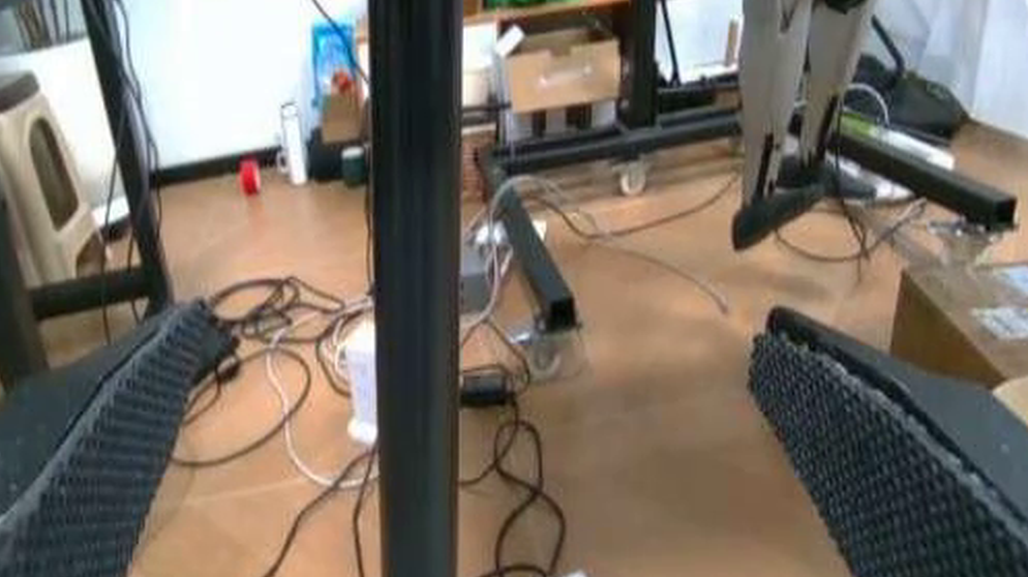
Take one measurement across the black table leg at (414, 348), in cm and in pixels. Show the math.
Physical span ≈ 4.3 cm
Opposite edges: (377, 348), (458, 348)
Apparent span = 458 - 377 = 81 px
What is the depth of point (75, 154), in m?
2.03
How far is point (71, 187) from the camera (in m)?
1.99
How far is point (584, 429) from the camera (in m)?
1.24
